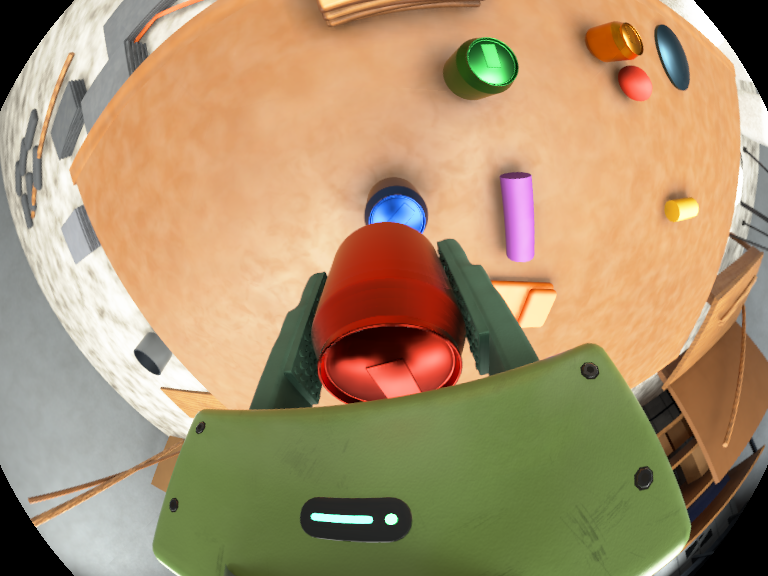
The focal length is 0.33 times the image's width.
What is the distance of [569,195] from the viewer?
0.920 ft

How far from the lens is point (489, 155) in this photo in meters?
0.261

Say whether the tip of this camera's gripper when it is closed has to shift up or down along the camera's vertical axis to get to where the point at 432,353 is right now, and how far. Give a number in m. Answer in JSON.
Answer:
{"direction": "down", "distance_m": 0.034}

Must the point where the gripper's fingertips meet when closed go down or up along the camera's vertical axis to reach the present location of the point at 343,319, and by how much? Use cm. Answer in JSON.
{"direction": "down", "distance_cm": 2.2}

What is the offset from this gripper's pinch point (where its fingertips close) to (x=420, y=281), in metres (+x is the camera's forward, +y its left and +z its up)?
(-0.062, -0.012, -0.010)

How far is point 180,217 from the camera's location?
0.290m

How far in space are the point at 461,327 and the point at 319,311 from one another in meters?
0.051

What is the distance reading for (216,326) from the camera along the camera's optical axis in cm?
40.7

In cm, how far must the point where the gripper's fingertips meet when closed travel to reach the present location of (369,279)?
6.4

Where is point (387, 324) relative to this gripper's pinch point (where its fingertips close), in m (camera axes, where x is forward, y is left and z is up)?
(-0.074, -0.001, -0.023)

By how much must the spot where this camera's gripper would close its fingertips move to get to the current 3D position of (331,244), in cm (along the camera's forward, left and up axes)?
(18.0, 6.9, 4.5)

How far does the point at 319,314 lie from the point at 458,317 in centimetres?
4.9

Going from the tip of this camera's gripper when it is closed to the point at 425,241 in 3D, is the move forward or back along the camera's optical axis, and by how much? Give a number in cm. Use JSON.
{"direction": "back", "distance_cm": 2.1}

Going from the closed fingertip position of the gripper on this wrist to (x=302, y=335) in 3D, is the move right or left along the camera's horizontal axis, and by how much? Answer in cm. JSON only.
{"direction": "left", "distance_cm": 3.2}

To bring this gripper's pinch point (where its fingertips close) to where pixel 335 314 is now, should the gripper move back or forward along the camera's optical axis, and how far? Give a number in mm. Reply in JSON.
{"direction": "back", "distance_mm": 65}

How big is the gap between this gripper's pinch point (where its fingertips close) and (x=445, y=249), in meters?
0.040

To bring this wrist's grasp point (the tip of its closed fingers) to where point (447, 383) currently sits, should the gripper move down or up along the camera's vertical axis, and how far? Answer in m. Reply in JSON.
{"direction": "down", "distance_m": 0.049}

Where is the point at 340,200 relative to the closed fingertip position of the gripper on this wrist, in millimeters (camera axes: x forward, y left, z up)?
(148, 53, 94)

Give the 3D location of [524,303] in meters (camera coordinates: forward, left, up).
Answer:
(0.359, -0.221, -0.024)

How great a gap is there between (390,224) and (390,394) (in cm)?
8.0
